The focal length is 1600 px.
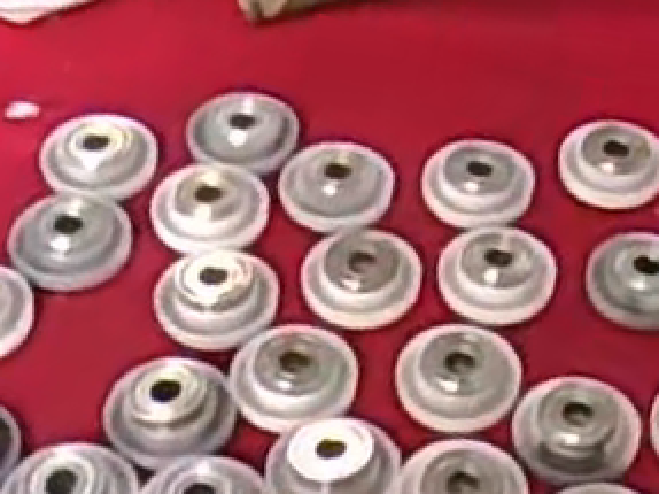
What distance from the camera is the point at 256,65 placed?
534 mm

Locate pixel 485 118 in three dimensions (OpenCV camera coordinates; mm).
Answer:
(50, -42, 517)

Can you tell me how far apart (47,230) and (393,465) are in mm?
131

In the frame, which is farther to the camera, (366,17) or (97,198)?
(366,17)

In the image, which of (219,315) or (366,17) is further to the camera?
(366,17)

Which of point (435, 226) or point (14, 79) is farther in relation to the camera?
point (14, 79)

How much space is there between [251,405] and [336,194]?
82 mm

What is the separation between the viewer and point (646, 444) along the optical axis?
0.427m

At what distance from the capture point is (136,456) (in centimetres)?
43.5

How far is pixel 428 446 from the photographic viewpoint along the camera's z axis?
1.387 feet

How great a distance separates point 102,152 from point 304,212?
0.220ft

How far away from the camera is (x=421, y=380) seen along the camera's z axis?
44.2 centimetres

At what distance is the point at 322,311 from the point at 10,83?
0.140 metres

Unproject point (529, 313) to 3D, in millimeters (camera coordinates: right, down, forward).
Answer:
(58, 19, 464)

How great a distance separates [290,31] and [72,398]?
0.517 feet

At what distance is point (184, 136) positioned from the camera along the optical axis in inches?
20.31

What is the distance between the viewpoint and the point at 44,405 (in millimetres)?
450

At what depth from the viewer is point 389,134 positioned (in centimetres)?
51.3

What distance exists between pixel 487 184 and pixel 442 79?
52 millimetres

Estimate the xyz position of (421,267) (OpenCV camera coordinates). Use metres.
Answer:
(0.027, 0.006, 0.472)

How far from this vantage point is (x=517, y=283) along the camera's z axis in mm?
465
